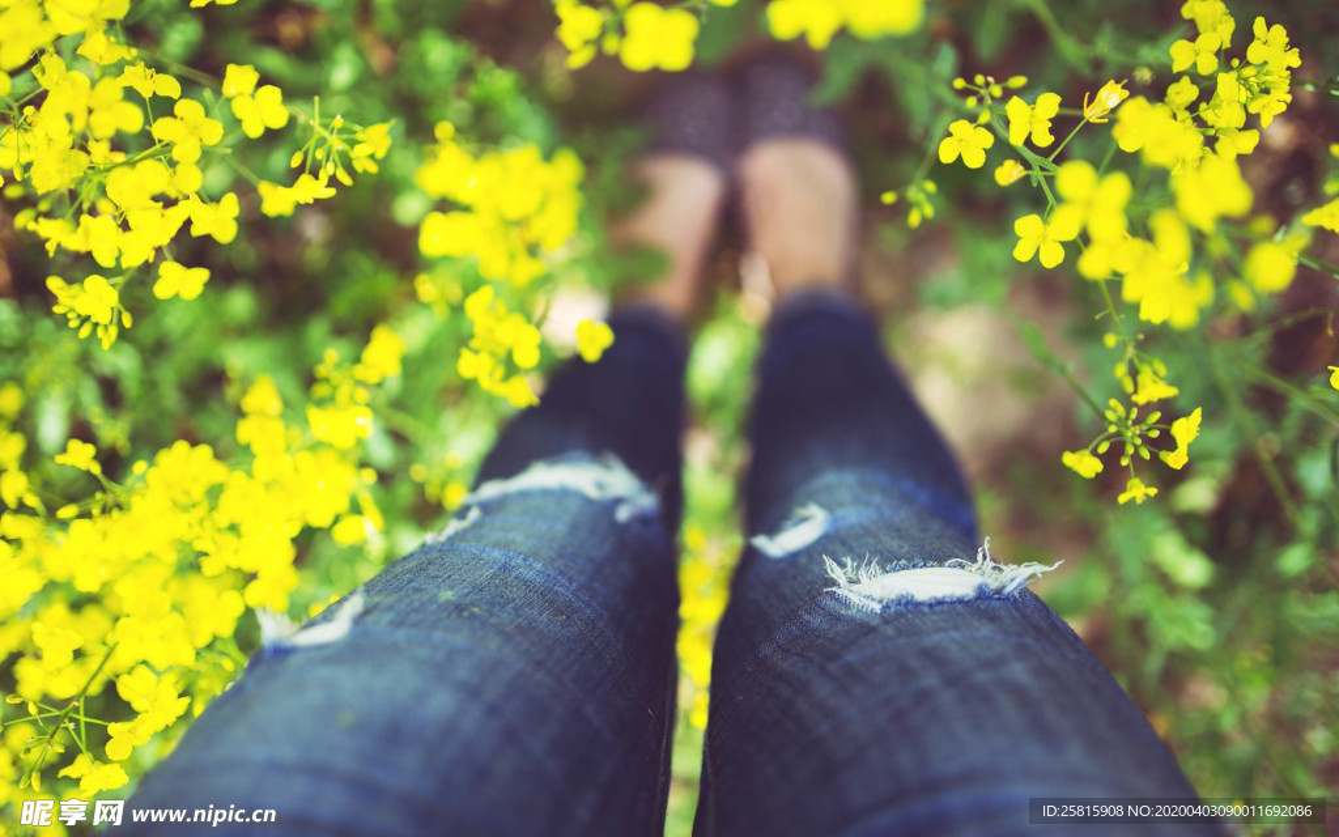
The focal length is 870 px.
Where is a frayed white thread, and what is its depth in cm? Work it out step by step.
Pixel: (931, 581)
Edges: (829, 587), (1062, 563)
Span in pixels = √((1062 - 829)² + (587 - 563)²) = 234 px
True span ≈ 9.8 cm
Distance = focal length × true span / span in pixels = 870 × 9.8 / 234 = 36.4 cm
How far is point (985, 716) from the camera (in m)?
0.298
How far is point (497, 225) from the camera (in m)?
0.466
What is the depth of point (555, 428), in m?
0.534
